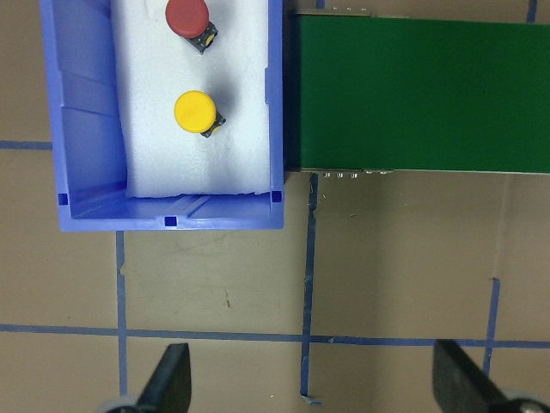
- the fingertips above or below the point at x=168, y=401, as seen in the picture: Above.
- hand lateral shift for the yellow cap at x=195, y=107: 9 centimetres left.
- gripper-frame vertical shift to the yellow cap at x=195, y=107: 13 centimetres up.
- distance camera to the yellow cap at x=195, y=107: 37 centimetres.
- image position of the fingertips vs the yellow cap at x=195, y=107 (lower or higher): Lower.
